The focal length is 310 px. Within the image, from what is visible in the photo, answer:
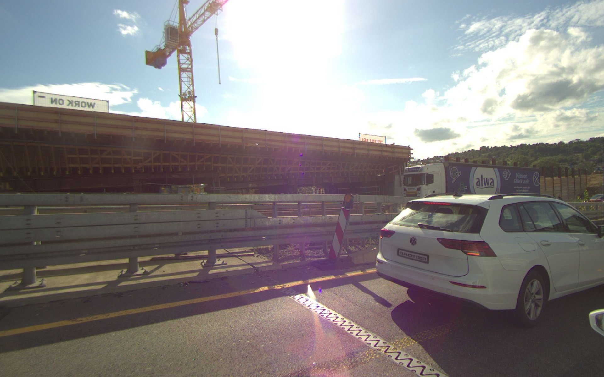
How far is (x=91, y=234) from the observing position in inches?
187

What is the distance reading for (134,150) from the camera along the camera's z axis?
77.0ft

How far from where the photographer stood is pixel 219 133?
22071 millimetres

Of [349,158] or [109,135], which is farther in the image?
[349,158]

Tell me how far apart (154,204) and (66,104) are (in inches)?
629

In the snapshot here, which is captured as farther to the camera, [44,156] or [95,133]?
[44,156]

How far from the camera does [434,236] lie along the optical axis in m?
3.30

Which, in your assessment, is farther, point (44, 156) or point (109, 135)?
point (44, 156)

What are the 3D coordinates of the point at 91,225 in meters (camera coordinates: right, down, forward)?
(-3.26, 0.51, 4.75)

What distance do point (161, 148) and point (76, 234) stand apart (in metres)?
18.8

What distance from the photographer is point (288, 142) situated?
25145 mm

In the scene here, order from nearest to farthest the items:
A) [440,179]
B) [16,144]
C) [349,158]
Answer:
[16,144] < [440,179] < [349,158]

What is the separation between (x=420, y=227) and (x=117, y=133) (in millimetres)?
20252

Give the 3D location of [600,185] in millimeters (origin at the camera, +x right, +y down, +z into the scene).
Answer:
(54012, -994, 56588)

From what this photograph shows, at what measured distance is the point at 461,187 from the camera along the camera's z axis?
26.9m

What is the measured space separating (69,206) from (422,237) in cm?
601

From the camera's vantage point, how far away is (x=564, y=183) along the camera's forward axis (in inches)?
2199

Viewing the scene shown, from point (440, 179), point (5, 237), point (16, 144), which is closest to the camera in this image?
point (5, 237)

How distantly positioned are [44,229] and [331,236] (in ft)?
15.7

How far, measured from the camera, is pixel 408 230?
11.8 feet

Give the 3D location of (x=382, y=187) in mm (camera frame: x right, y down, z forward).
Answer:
(8351, -376, 33183)

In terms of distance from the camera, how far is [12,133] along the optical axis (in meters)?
18.1

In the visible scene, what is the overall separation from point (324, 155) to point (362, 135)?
4.26 metres
